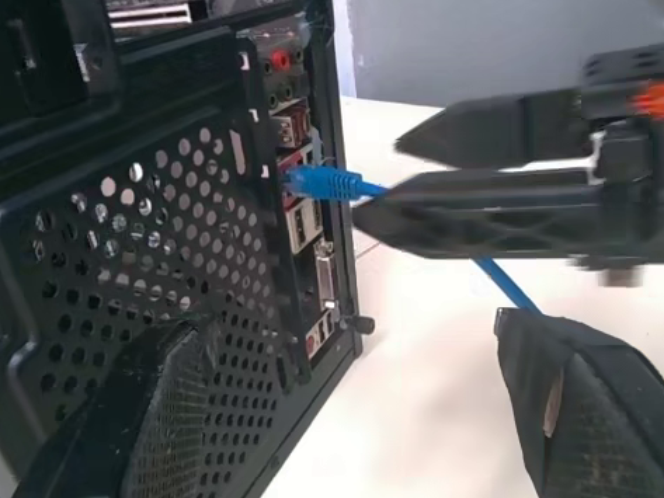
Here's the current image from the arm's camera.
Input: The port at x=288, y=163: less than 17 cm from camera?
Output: No.
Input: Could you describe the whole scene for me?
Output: A black computer case with a panel full of round holes stands on a white surface, its rear connectors facing the right side of the picture. A blue cable runs from one of the connectors past the dark jaws of another gripper or robot arm on the right. Two dark gripper fingers reach in from the bottom, and a plain grey surface is visible in the background.
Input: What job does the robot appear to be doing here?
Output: Plugging in or unplugging a network cable
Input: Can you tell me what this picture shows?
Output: Black gripper fingers are beside a blue cable that is connected to the back of a black desktop computer case.
